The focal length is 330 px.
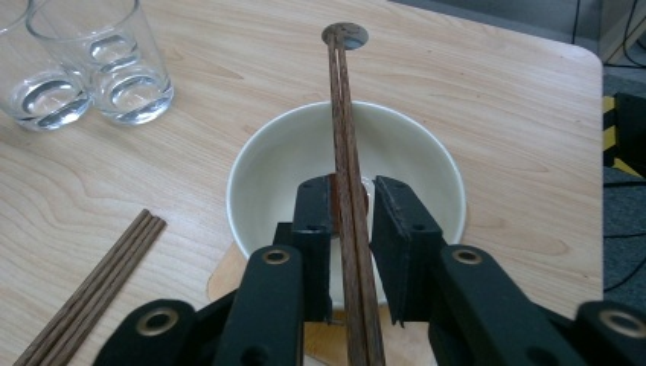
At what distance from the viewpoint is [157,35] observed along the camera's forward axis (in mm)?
353

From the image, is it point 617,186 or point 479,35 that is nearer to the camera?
point 479,35

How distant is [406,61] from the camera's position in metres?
0.327

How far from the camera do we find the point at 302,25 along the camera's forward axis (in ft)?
1.185

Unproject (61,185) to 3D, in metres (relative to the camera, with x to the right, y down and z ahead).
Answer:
(-0.199, 0.002, 0.251)

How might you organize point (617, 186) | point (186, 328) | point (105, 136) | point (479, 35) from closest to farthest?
point (186, 328), point (105, 136), point (479, 35), point (617, 186)

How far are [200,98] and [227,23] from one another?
0.118m

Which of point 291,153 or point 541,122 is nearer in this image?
point 291,153

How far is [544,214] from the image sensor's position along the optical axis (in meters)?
0.236

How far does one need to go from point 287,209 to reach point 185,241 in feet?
0.244

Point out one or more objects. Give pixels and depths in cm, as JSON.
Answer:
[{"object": "bowl", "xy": [427, 163], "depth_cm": 19.1}]

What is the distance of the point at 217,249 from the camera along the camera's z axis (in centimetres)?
22.3

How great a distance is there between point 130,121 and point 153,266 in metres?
0.135

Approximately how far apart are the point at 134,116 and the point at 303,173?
164mm

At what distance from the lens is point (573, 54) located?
33.3cm

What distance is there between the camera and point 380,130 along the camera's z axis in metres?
0.203

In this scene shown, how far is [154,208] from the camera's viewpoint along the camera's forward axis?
240 mm

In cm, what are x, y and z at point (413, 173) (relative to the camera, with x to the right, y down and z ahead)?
(5.6, -0.6, 20.1)
